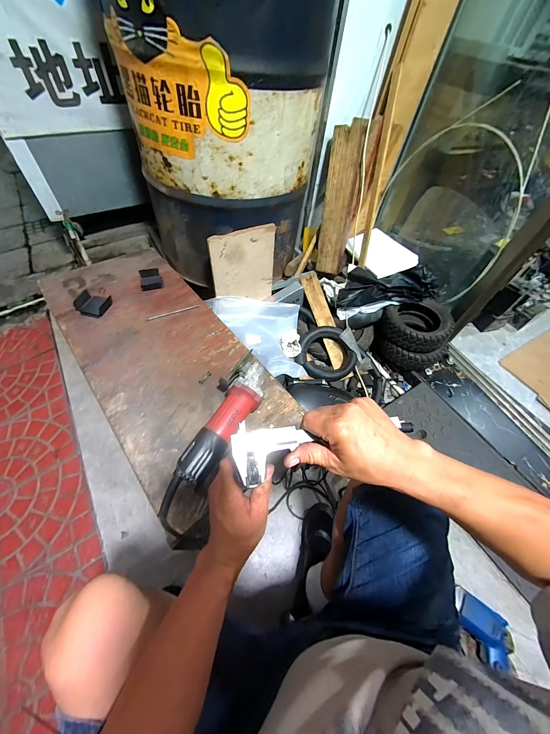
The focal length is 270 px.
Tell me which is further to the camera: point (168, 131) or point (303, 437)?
point (168, 131)

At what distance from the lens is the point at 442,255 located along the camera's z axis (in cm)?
130.0

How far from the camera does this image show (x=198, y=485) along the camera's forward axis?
466 millimetres

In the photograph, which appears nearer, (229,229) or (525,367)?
(229,229)

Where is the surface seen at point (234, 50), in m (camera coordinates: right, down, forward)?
(-0.087, -0.676, 0.573)

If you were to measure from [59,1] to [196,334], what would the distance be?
1.004 metres

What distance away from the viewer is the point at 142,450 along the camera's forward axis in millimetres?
524

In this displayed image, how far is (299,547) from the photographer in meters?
0.774

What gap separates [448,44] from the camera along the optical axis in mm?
898

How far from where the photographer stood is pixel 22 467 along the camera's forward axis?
84.1 centimetres

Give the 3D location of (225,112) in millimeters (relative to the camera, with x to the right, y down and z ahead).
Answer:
(-116, -600, 630)

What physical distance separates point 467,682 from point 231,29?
41.28 inches

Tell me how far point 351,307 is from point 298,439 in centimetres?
81.6

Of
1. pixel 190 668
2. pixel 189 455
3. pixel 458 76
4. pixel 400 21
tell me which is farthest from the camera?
pixel 458 76

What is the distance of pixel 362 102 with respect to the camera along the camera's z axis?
0.936 metres

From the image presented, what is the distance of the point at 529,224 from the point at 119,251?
5.246 ft

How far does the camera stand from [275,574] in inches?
28.60

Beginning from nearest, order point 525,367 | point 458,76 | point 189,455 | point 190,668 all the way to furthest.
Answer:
point 190,668
point 189,455
point 458,76
point 525,367

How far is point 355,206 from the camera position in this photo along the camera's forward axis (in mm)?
1018

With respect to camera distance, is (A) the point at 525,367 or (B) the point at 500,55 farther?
(A) the point at 525,367

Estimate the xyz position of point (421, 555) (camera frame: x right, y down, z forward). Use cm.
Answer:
(24.2, 31.0, 44.1)

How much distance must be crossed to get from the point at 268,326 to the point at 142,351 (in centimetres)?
53.1

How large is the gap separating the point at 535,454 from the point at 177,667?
1200 mm
